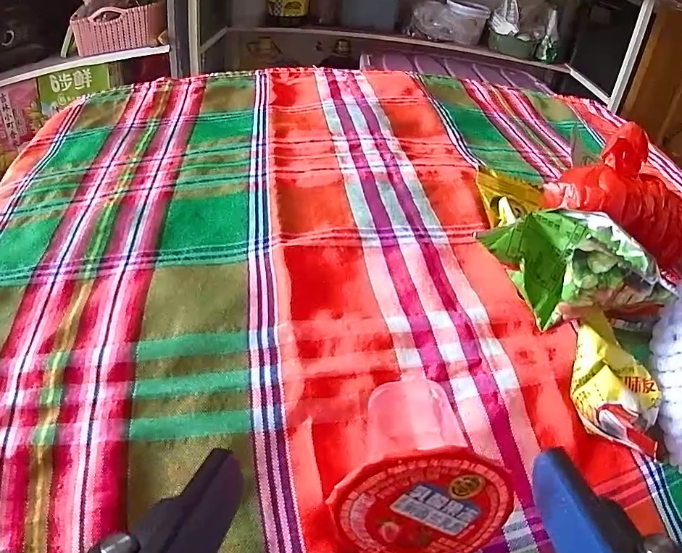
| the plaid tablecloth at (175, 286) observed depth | 173 millimetres |
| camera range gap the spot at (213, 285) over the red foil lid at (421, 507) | 84 millimetres |
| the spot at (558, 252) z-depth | 139 millimetres |
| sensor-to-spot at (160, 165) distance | 246 millimetres |
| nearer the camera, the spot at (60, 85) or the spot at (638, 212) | The spot at (638, 212) |
